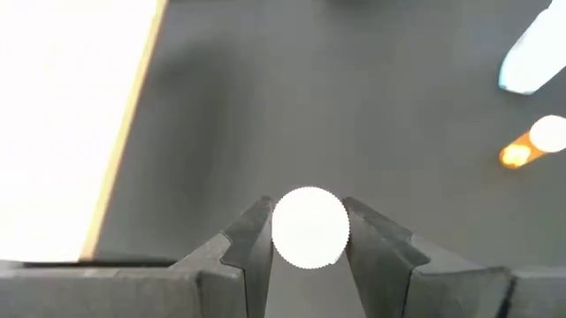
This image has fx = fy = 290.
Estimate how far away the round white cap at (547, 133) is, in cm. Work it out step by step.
Physical size ≈ 3.0 cm
Edge pixels: (547, 116), (547, 152)
Size in the image = 152 - 116 = 36 px
Distance from the camera = focal length × physical size / size in the image = 290 × 3.0 / 36 = 24.2 cm
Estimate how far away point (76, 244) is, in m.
0.178
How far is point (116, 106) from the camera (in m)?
0.207
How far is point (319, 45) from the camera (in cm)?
37.0
